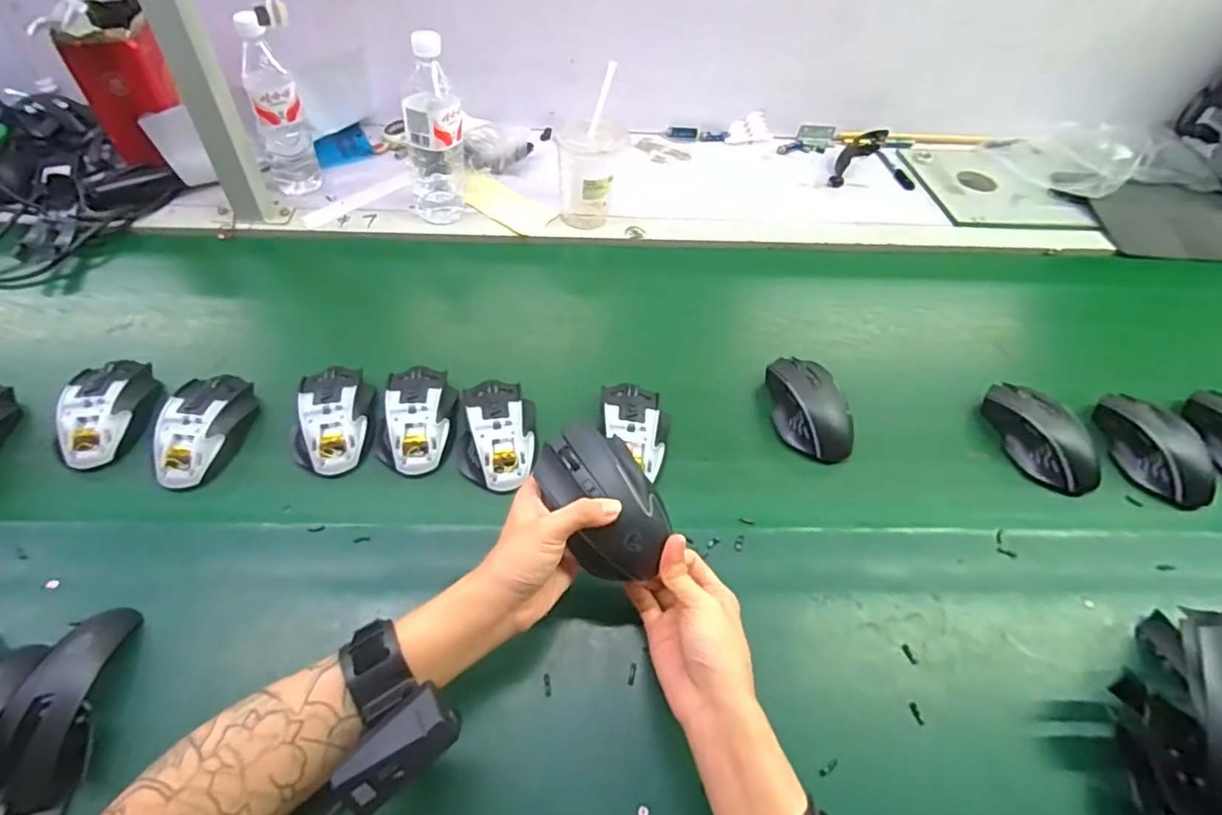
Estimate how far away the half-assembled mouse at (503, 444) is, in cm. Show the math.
Endpoints: (497, 380), (497, 493)
True size: about 10.8 cm
Size in the image = 493 - 380 = 113 px
Focal length: about 580 px
Distance from the camera = focal length * true size / size in the image = 580 * 10.8 / 113 = 55.4 cm
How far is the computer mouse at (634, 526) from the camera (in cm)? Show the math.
Endpoints: (567, 427), (649, 581)
True size: about 12.7 cm
Size in the image = sqrt((649 - 567)^2 + (581 - 427)^2) = 174 px
Distance from the camera = focal length * true size / size in the image = 580 * 12.7 / 174 = 42.3 cm
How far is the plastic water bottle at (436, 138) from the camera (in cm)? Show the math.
Endpoints: (421, 30), (447, 224)
True size: about 24.5 cm
Size in the image = sqrt((447 - 421)^2 + (224 - 30)^2) = 196 px
Distance from the camera = focal length * true size / size in the image = 580 * 24.5 / 196 = 72.5 cm
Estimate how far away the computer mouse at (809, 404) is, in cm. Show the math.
Endpoints: (809, 360), (809, 457)
True size: about 9.9 cm
Size in the image = 457 - 360 = 97 px
Distance from the camera = focal length * true size / size in the image = 580 * 9.9 / 97 = 59.2 cm
